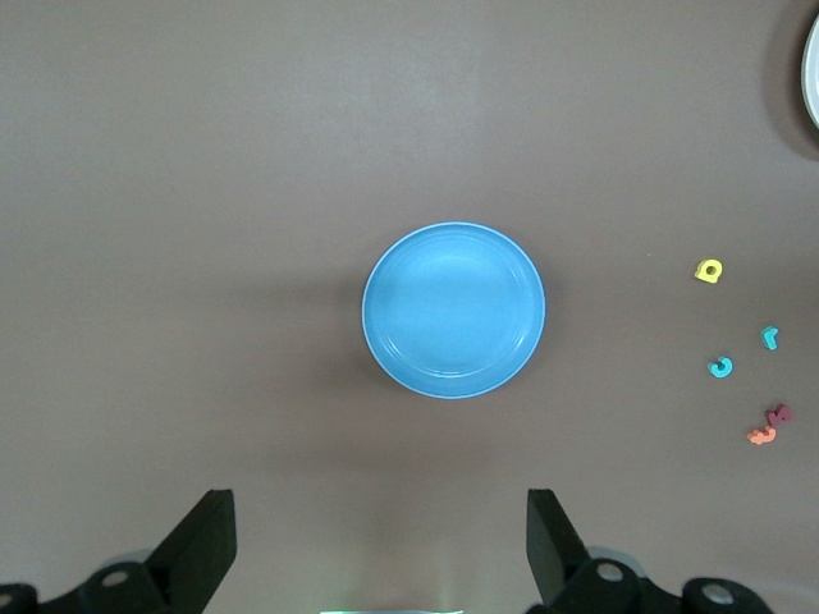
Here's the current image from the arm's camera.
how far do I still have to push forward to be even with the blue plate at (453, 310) I'd say 39.5 cm.
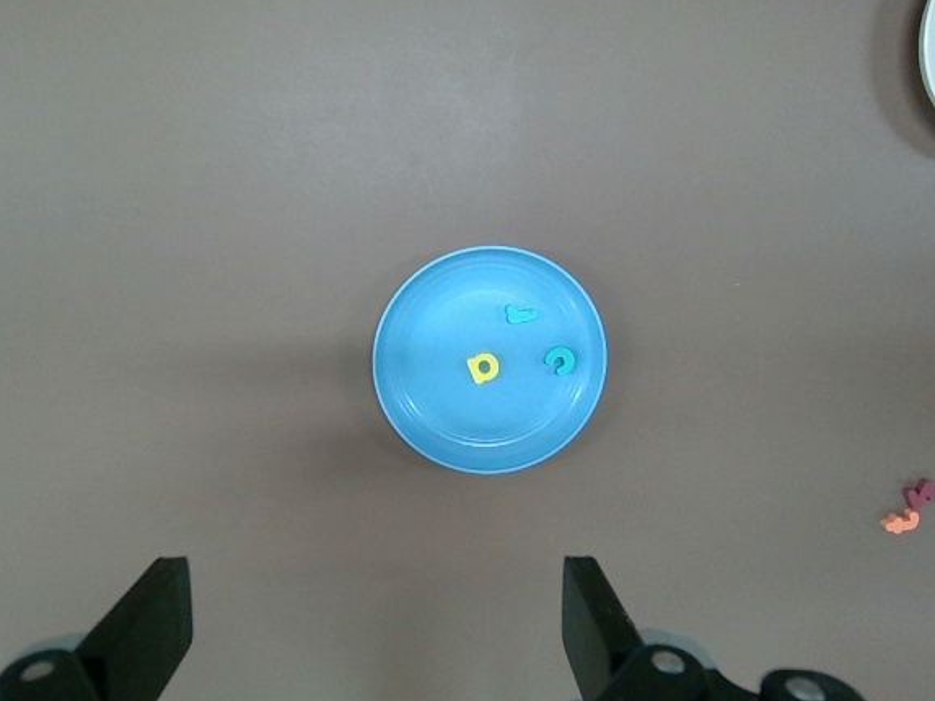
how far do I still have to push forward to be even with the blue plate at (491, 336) I'd say 38.8 cm.
